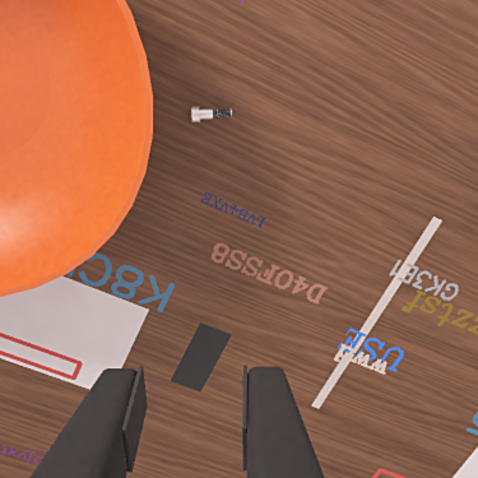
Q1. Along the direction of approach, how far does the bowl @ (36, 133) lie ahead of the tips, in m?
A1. 0.208 m

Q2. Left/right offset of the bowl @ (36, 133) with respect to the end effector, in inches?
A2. 3.9 in to the left

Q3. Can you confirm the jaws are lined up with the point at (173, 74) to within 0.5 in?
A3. no

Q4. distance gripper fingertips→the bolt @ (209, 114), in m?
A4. 0.207 m

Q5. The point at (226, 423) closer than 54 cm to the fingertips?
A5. yes

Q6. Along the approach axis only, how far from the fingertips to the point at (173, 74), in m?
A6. 0.213 m

